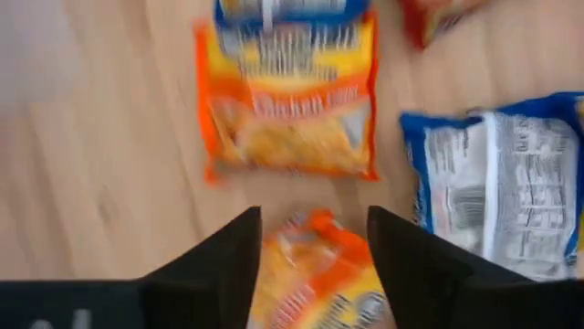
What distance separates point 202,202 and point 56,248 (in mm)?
154

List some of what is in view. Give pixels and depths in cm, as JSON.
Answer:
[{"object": "orange packet", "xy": [310, 273], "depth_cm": 20.9}]

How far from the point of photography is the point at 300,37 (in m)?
0.20

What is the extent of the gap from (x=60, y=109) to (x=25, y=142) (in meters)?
0.05

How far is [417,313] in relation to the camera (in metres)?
0.07

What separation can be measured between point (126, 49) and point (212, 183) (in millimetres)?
134

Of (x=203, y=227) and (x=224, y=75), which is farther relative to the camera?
(x=203, y=227)

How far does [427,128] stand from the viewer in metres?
0.21

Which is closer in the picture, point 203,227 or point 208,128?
point 208,128

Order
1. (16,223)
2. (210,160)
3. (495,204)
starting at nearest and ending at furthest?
(495,204) < (210,160) < (16,223)

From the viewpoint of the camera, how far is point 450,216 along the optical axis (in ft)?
0.65

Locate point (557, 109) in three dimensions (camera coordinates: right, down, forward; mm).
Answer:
(179, -39, 196)

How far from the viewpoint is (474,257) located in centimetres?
6.8

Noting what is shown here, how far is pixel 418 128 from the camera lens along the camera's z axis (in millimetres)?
214

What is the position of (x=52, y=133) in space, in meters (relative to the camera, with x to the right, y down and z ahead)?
(-0.214, -0.030, 0.266)

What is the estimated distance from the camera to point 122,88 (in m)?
0.25

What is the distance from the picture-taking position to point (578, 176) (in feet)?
0.62

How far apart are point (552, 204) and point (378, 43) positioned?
161 millimetres
